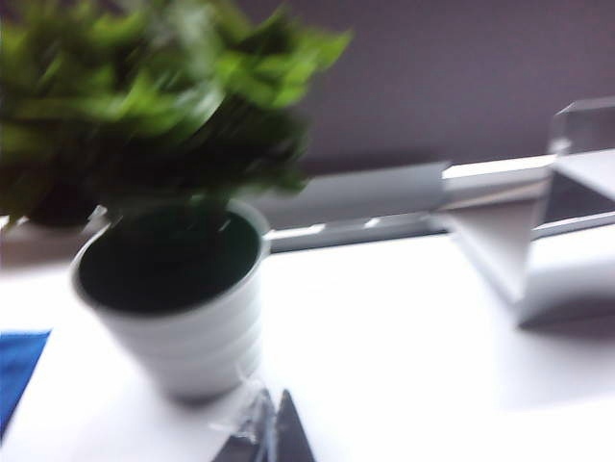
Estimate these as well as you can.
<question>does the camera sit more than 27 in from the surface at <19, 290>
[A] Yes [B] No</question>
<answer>B</answer>
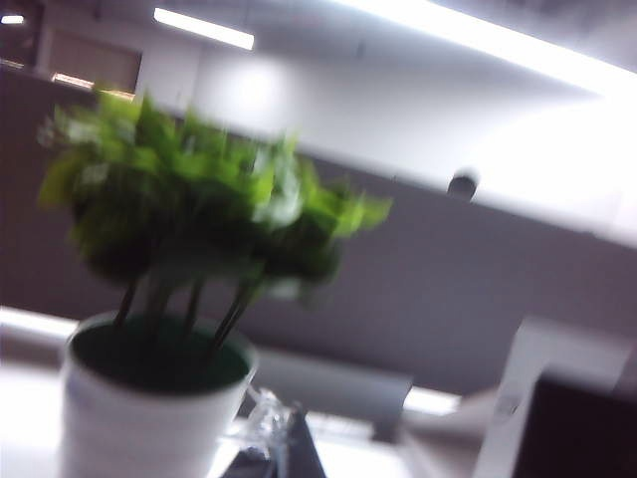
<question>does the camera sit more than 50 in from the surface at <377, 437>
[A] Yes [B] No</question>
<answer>B</answer>
